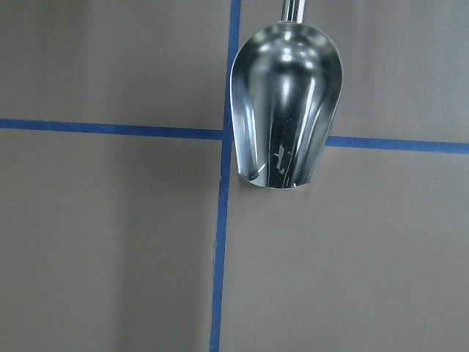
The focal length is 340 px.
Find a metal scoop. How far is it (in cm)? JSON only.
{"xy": [287, 69], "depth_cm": 29.5}
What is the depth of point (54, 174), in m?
0.352
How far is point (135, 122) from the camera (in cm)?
34.5
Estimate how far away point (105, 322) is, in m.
0.354
